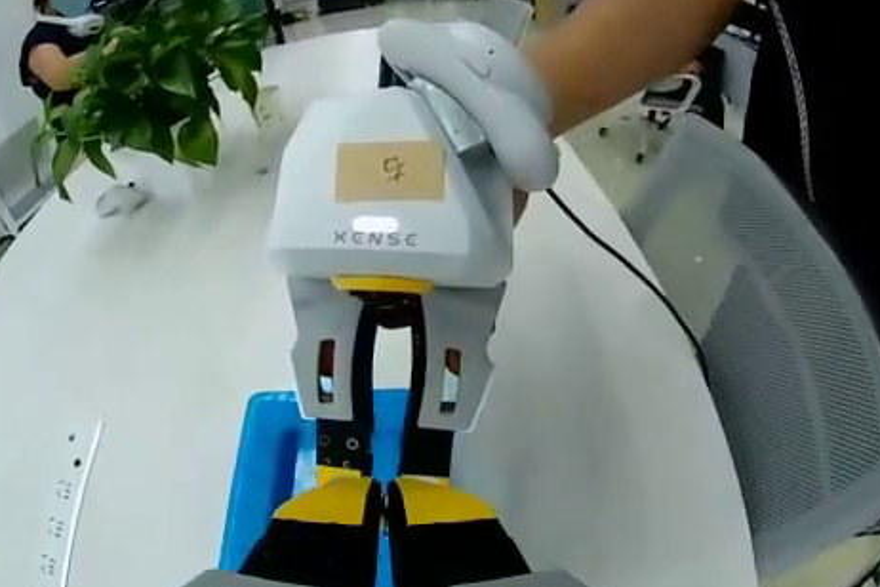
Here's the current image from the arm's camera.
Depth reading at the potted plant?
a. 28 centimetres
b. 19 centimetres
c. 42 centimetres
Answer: c. 42 centimetres
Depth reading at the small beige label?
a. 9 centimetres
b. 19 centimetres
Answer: a. 9 centimetres
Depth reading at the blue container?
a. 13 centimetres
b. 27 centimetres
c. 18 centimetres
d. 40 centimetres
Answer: b. 27 centimetres
